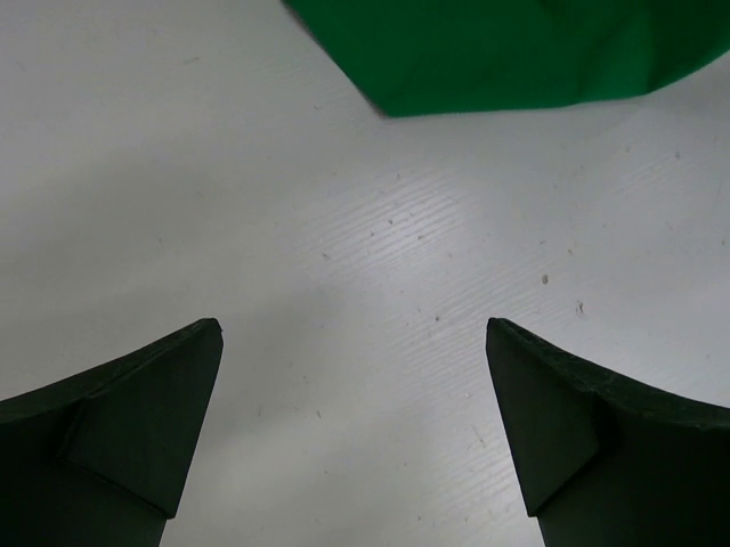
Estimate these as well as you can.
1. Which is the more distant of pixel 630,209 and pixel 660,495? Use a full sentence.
Given pixel 630,209 and pixel 660,495, the farther one from the lens is pixel 630,209.
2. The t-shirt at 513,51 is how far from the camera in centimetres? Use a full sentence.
From where the picture was taken, the t-shirt at 513,51 is about 28.7 cm away.
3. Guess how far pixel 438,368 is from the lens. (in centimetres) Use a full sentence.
From the lens, pixel 438,368 is about 25.2 cm away.
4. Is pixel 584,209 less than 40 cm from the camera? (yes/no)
Yes
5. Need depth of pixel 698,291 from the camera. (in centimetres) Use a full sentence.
Relative to the camera, pixel 698,291 sits at a depth of 27.6 cm.
